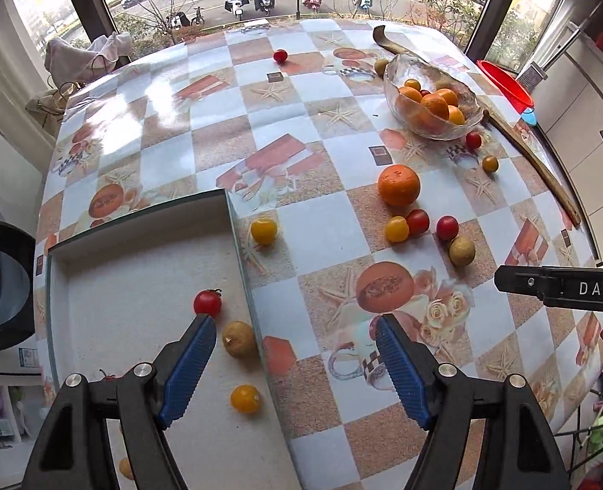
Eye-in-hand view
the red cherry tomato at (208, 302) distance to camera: 178 mm
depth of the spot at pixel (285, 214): 224 mm
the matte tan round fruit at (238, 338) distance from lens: 164 mm
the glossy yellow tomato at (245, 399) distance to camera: 155 mm
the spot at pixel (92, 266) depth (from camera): 200 mm
